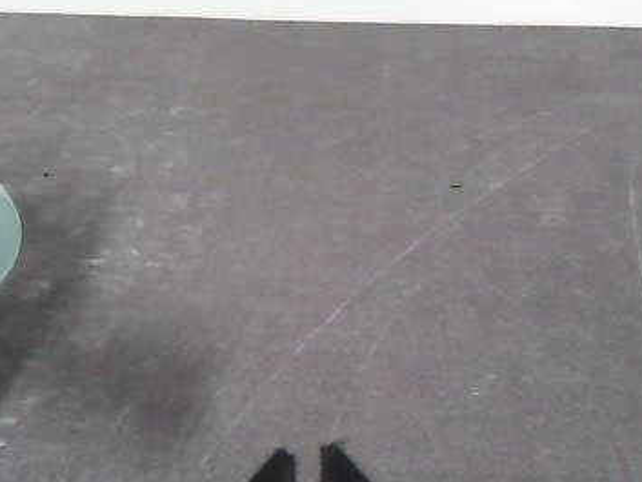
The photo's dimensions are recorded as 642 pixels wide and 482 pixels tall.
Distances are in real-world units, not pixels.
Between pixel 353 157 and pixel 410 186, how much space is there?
0.146ft

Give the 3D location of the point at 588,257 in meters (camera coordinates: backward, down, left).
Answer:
(-0.393, 0.008, -0.127)

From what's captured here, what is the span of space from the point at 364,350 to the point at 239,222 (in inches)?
4.51

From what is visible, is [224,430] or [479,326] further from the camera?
[479,326]

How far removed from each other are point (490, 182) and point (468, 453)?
207mm

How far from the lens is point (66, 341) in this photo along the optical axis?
32.9 cm

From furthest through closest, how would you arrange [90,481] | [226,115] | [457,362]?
1. [226,115]
2. [457,362]
3. [90,481]

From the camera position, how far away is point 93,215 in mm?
415

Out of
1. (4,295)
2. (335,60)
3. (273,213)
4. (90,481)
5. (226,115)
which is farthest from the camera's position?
(335,60)

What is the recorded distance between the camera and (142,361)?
31.9cm

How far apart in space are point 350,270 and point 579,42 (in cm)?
38.0

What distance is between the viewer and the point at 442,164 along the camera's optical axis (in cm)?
47.3

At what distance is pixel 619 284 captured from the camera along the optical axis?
37.4 centimetres

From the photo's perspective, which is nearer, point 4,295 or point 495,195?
point 4,295

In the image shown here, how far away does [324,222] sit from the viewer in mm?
413

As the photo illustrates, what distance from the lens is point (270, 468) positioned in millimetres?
113

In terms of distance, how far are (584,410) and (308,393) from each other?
0.335 feet

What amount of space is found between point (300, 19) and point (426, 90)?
171mm

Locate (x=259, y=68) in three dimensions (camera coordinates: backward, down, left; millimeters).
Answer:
(-598, -125, 45)

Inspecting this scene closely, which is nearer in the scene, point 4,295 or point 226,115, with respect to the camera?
point 4,295

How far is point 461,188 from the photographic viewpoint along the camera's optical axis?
450mm

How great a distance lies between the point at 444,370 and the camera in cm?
32.0

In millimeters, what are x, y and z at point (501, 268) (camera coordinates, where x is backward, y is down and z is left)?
(-383, 13, -84)
